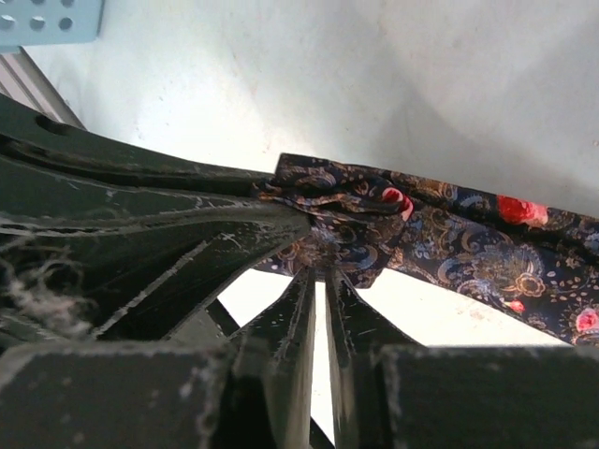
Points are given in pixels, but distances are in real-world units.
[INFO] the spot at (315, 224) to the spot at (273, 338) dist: 6.9 centimeters
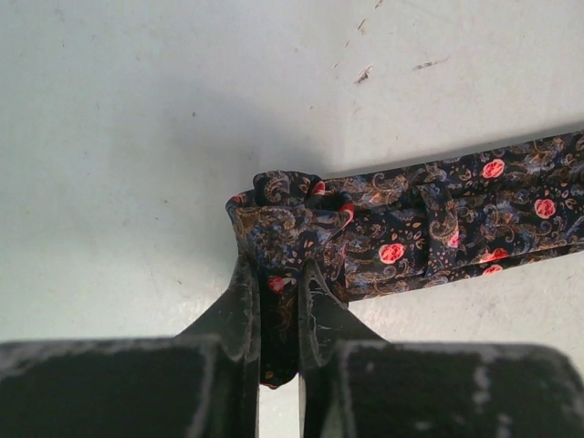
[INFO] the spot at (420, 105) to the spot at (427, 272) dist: 7.7 centimeters
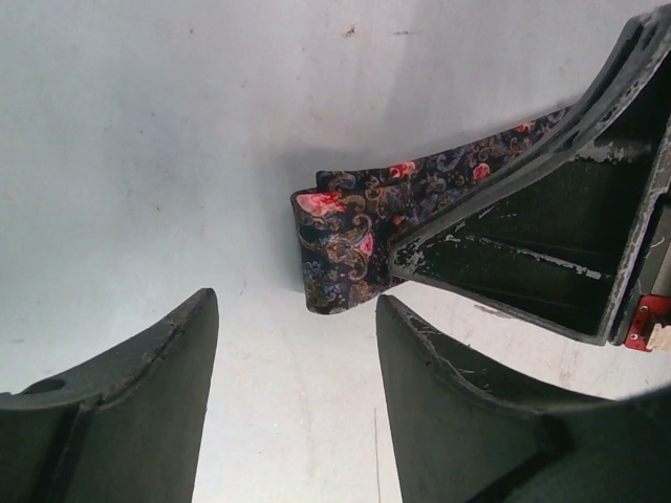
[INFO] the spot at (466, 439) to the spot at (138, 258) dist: 14.3 centimeters
